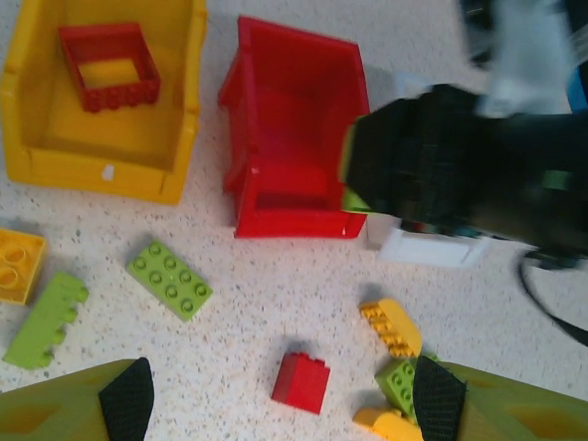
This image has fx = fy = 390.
- gap fingertips the white bin at <428, 247> (cm): 32.3
- left/right shift for the loose red lego (cm): right 1.4
- left or right the yellow bin at <98, 149>: left
